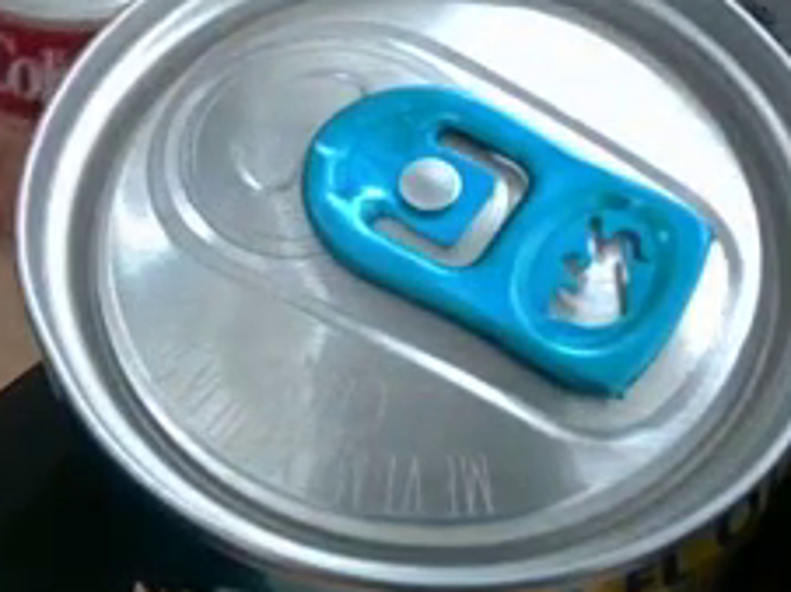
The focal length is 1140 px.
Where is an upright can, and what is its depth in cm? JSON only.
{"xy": [439, 310], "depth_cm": 6.5}
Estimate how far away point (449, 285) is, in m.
0.065
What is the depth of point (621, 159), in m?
0.072
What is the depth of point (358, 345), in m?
0.065
